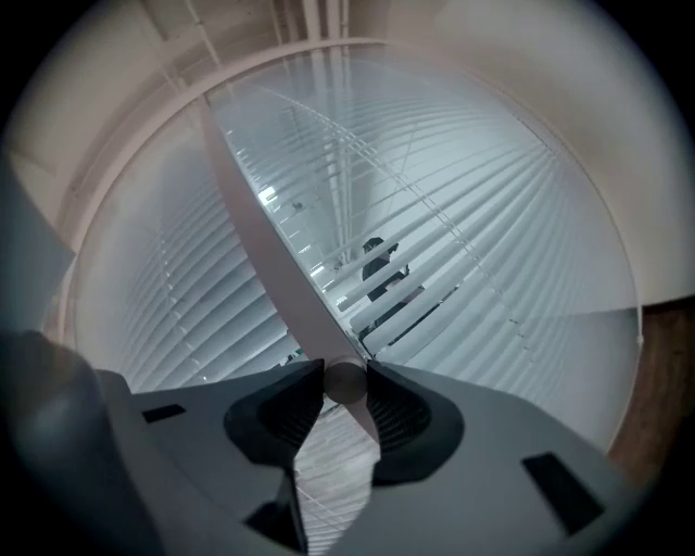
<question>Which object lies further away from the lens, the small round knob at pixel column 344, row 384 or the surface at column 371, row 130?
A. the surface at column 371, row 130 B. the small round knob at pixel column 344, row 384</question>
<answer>A</answer>
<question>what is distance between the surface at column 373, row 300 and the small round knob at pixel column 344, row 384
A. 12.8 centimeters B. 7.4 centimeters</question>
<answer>B</answer>
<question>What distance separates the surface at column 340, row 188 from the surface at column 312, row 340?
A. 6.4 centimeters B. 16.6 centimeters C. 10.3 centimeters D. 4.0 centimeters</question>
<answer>B</answer>
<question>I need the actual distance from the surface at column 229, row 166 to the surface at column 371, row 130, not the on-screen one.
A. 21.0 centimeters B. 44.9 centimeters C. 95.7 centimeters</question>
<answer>A</answer>
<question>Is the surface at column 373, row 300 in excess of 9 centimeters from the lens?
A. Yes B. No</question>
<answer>A</answer>
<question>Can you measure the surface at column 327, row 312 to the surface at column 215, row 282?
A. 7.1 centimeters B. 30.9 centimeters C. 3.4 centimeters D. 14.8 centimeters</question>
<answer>D</answer>
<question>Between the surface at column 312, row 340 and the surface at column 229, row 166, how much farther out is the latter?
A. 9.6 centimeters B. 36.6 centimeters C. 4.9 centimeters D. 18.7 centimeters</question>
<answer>C</answer>
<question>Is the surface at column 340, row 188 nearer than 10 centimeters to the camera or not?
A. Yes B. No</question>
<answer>B</answer>
